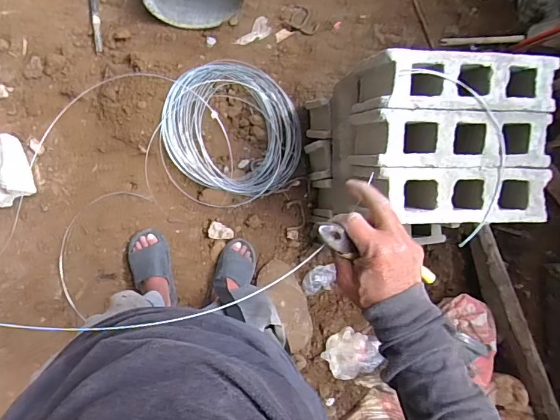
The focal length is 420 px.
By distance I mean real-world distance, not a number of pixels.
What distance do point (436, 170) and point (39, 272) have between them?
119.4cm

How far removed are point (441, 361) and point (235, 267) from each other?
94.6 cm

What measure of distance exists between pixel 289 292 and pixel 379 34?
1.013 meters

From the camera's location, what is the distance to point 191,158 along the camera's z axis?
49.23 inches

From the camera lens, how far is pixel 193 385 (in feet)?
1.122

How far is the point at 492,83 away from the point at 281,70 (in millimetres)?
727

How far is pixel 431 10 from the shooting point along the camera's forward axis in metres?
1.692

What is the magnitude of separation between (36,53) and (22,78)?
98mm

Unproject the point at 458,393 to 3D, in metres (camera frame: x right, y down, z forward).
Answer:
(0.168, 0.174, 0.404)

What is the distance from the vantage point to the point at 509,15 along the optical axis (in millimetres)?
1723

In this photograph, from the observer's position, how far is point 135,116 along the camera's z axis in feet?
3.895

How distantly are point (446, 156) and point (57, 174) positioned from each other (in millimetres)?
1134

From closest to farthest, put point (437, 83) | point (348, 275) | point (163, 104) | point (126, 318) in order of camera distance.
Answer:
point (348, 275) → point (126, 318) → point (437, 83) → point (163, 104)

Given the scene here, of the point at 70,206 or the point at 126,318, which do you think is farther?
the point at 70,206

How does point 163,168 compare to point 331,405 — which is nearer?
point 163,168

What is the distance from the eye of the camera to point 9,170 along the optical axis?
1230mm

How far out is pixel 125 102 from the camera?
1.203 metres

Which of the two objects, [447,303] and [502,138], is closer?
[502,138]

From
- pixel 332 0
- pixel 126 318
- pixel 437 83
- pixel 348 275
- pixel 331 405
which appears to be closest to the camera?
pixel 348 275

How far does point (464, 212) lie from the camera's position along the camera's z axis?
3.166 ft

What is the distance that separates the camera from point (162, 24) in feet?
4.609

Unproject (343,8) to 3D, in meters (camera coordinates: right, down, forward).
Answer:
(0.231, -0.744, 1.558)

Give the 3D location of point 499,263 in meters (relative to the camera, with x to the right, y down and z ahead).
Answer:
(0.732, 0.178, 1.444)
